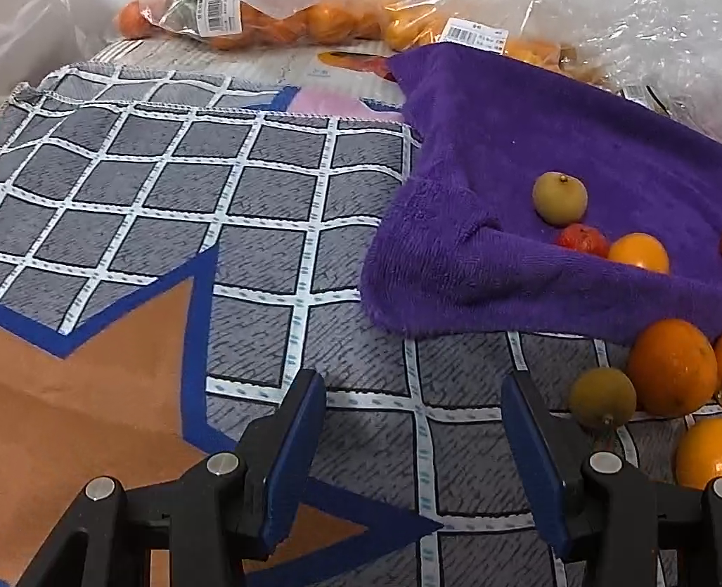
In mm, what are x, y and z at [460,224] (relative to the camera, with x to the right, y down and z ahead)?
(32, -22, 136)

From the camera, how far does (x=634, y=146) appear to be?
0.279 m

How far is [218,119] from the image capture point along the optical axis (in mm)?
223

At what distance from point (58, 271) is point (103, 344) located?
0.046 metres

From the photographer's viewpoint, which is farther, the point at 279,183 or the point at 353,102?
the point at 353,102

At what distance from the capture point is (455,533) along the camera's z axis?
0.108 metres

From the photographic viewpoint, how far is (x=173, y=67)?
0.261 meters

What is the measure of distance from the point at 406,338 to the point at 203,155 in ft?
0.458

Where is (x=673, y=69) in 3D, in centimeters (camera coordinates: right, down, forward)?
(26.9, -19.6, 26.7)

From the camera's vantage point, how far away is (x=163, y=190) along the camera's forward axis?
18.5 cm

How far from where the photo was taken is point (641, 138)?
279 mm

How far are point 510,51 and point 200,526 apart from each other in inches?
14.34

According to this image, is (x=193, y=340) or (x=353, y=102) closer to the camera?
(x=193, y=340)

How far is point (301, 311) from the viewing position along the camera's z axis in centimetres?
15.2

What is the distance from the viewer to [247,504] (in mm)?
73

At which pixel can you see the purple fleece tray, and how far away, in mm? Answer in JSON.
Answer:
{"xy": [595, 175], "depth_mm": 243}

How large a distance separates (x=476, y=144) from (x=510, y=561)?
0.201 m

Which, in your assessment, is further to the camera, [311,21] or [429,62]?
[311,21]
